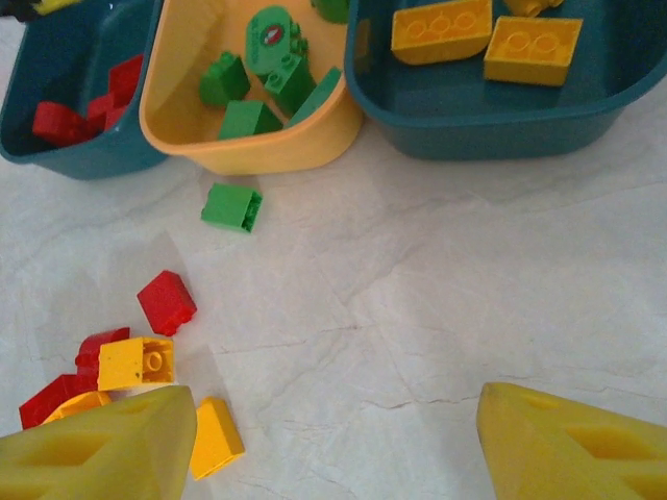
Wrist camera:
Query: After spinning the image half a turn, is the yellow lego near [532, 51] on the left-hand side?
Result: Yes
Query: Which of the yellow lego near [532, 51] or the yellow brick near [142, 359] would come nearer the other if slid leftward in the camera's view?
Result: The yellow lego
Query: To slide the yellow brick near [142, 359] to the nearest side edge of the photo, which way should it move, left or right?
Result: Left
